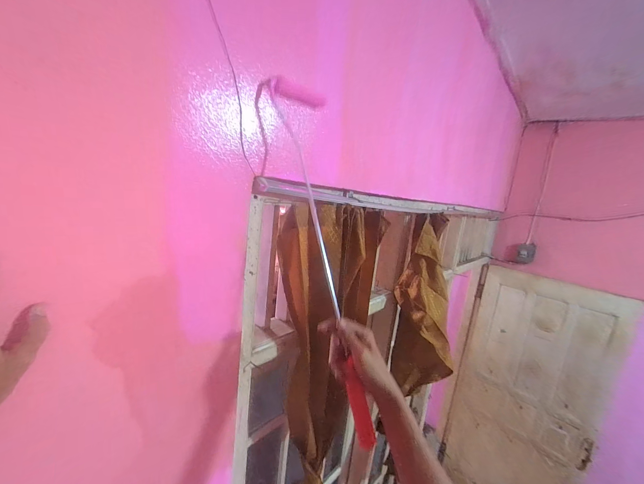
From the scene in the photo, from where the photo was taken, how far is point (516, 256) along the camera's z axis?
1959 millimetres

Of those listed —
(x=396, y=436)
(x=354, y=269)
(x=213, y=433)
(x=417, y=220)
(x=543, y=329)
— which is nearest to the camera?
(x=396, y=436)

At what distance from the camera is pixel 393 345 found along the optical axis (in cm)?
105.4

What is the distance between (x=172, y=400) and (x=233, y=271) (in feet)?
0.72

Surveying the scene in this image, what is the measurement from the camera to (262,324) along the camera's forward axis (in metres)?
0.63

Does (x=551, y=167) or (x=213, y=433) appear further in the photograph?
(x=551, y=167)

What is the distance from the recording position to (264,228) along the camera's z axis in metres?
0.59

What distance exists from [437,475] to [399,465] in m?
0.05

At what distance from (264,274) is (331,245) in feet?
0.55

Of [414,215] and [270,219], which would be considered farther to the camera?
[414,215]

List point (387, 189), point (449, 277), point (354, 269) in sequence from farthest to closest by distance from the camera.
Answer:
point (449, 277) → point (387, 189) → point (354, 269)

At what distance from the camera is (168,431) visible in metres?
0.43

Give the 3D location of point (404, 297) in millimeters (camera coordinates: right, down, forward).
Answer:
(282, 189, 922)

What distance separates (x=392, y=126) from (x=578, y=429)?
90.20 inches

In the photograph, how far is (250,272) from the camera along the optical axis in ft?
1.68

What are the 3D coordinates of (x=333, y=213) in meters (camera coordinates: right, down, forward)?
(0.024, -0.061, 0.587)

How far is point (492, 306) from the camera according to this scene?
1.98 metres

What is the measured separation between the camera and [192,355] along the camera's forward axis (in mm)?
428

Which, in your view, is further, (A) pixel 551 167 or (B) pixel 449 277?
(A) pixel 551 167

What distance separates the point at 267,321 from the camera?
636 millimetres

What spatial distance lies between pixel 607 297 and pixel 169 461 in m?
1.96

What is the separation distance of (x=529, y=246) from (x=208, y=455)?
6.831 ft

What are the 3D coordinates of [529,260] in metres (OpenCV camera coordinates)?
(1.415, 0.126, 1.850)
